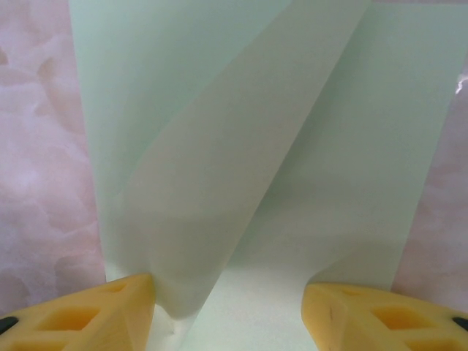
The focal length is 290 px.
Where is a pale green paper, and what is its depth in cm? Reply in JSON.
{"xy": [332, 219], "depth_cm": 7.0}
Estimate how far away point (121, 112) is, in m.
0.075
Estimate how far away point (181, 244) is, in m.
0.084
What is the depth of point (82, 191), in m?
0.089
